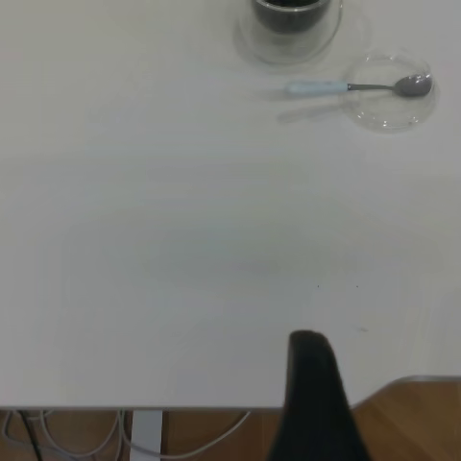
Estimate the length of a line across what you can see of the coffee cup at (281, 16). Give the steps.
True size ≈ 5.7 cm
Edges: (258, 16), (321, 16)
Size in pixels = 321 - 258 = 63 px
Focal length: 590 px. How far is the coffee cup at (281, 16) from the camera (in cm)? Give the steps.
Depth = focal length · true size / size in pixels = 590 · 5.7 / 63 = 53.4 cm
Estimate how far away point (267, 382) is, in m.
0.450
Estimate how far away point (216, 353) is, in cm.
46.1
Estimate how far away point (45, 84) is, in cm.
58.7
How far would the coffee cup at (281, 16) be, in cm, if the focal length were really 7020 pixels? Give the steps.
Depth = focal length · true size / size in pixels = 7020 · 5.7 / 63 = 635.1 cm
